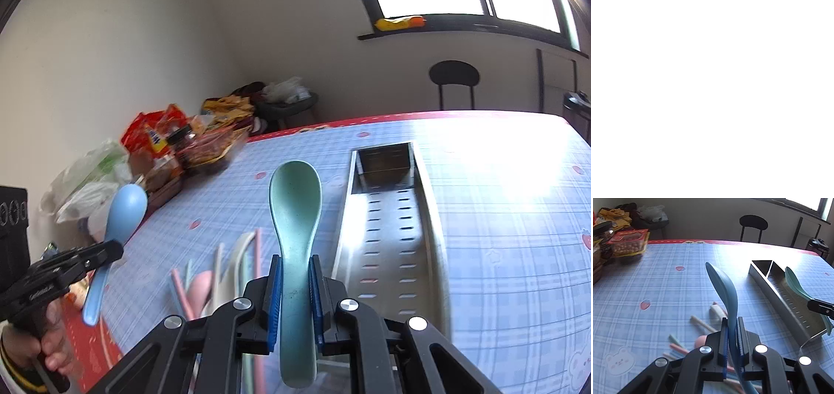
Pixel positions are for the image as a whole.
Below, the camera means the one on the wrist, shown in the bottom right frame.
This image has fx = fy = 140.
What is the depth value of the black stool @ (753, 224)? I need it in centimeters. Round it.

Roughly 104 centimeters.

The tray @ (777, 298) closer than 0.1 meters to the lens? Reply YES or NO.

NO.

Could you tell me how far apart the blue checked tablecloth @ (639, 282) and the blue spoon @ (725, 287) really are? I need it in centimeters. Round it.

Roughly 31 centimeters.

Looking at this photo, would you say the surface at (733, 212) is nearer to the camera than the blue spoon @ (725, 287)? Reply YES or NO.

NO.

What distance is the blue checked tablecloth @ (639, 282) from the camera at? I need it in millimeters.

Roughly 344 millimeters.

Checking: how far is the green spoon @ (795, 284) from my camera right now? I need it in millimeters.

Roughly 221 millimeters.

